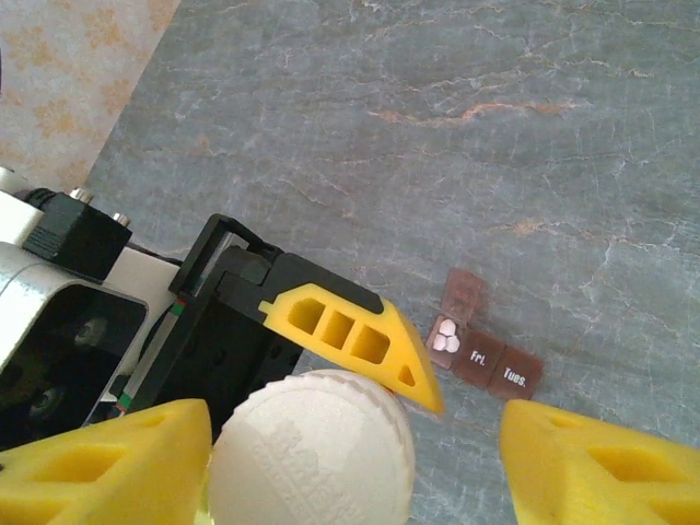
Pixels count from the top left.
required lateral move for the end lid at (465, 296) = right
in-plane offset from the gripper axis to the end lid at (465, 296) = 3.2 inches right; 3.6 inches down
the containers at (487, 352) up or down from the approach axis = down
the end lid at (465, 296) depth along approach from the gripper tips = 8.1 inches
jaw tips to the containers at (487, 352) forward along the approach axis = 7.2 inches
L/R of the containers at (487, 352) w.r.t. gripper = right
